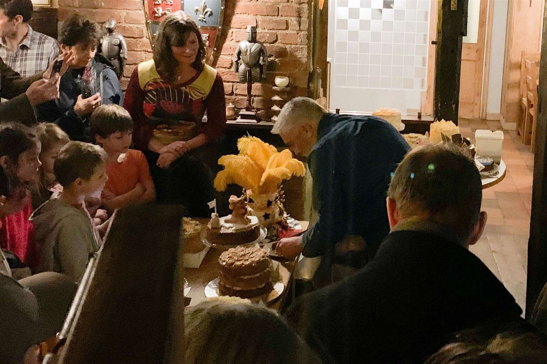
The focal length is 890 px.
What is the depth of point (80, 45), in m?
4.777
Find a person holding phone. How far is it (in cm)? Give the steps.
Position in the image: (81, 80)
Endpoints: (73, 139), (89, 19)
Size in pixels = sqrt((89 - 73)^2 + (139 - 19)^2) = 121 px
Actual size ≈ 66.1 cm
Depth = focal length * actual size / size in pixels = 890 * 66.1 / 121 = 486.2 cm
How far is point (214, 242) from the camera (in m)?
3.883
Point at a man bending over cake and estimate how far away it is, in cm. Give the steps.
Position in the image: (340, 183)
Endpoints: (334, 114), (347, 271)
Size in pixels = sqrt((347 - 334)^2 + (271 - 114)^2) = 158 px
Actual size ≈ 69.2 cm
Depth = focal length * actual size / size in pixels = 890 * 69.2 / 158 = 389.8 cm
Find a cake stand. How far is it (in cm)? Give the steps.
Position in the image: (246, 244)
Endpoints: (206, 245), (265, 236)
Size in pixels = sqrt((265 - 206)^2 + (245 - 236)^2) = 60 px
Actual size ≈ 26.6 cm
Depth = focal length * actual size / size in pixels = 890 * 26.6 / 60 = 394.6 cm
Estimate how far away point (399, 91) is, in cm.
680.9
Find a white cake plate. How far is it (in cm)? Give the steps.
Position in the image: (261, 298)
Endpoints: (205, 289), (281, 293)
Size in pixels = sqrt((281 - 205)^2 + (293 - 289)^2) = 76 px
Actual size ≈ 30.8 cm
Depth = focal length * actual size / size in pixels = 890 * 30.8 / 76 = 360.7 cm
